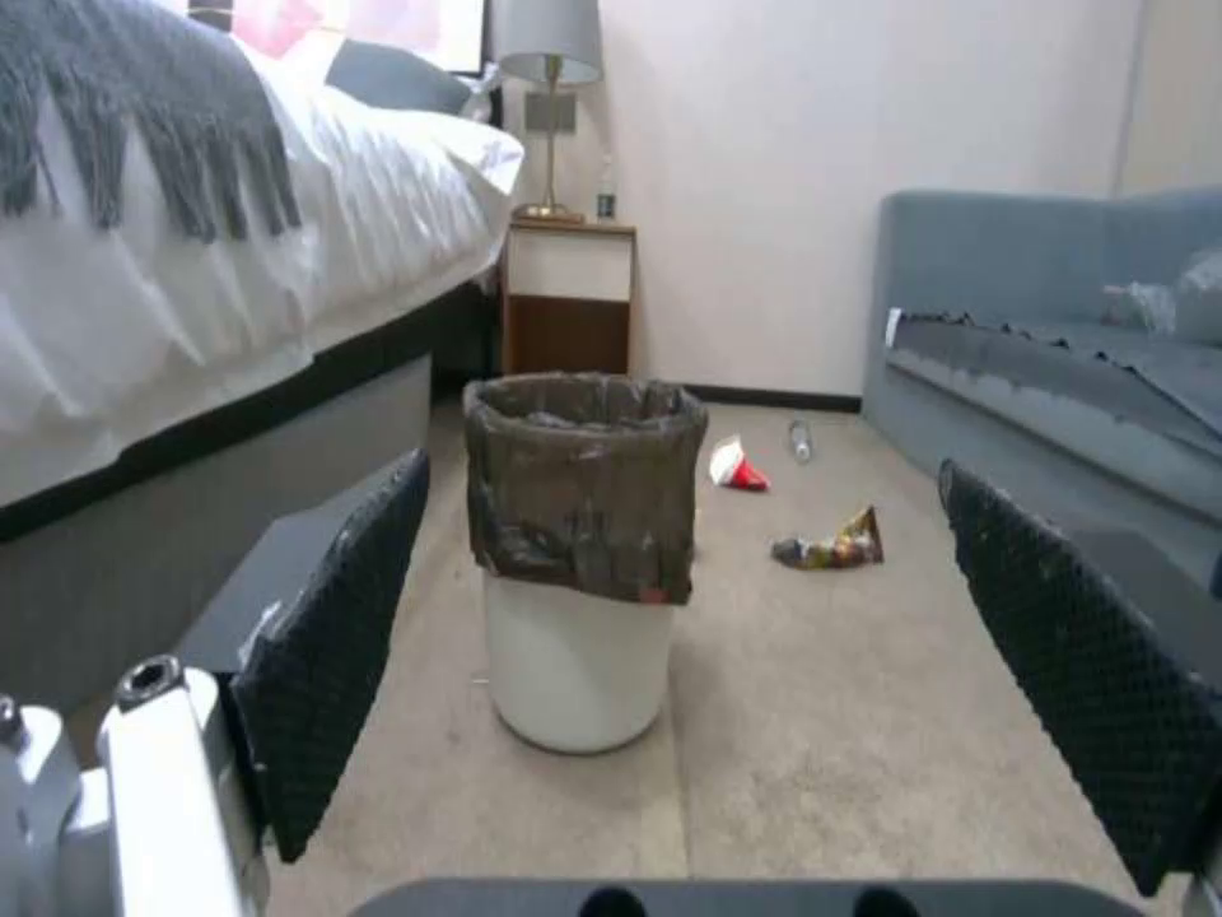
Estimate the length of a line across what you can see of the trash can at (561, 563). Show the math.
Physical span ≈ 19.9 cm
Opposite edges: (479, 563), (690, 563)
Span in the image = 690 − 479 = 211 px
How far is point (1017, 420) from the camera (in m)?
1.124
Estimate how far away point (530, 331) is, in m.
1.853
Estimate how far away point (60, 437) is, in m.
0.469
